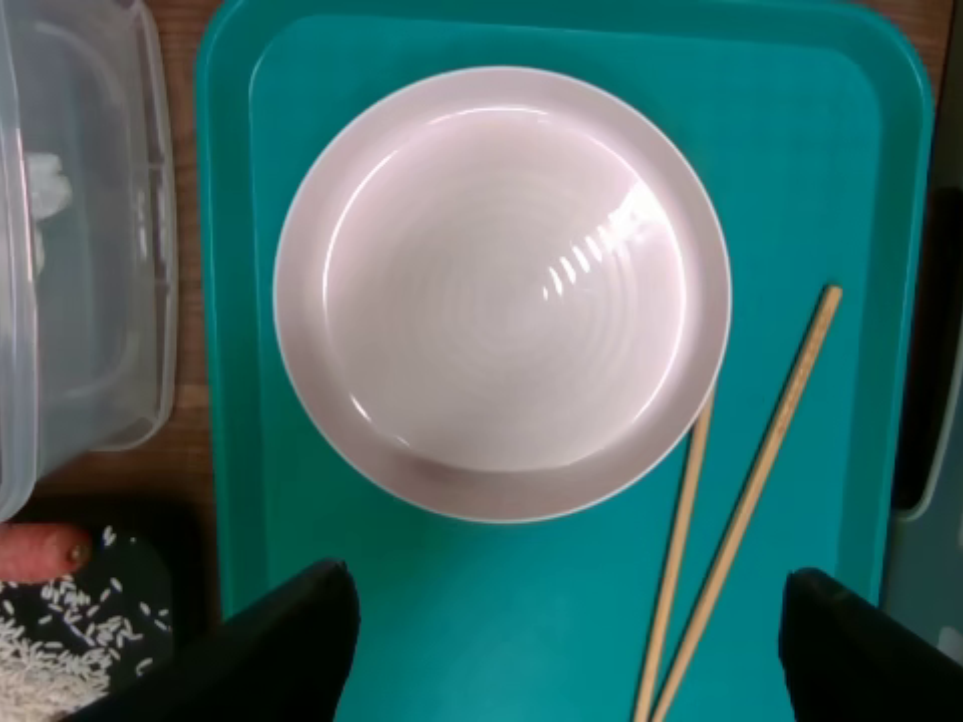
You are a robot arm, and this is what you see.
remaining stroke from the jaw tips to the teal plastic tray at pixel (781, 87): 23.8 cm.
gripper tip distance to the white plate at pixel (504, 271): 20.0 cm.
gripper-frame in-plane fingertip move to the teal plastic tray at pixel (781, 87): 9.3 cm to the right, 5.5 cm up.
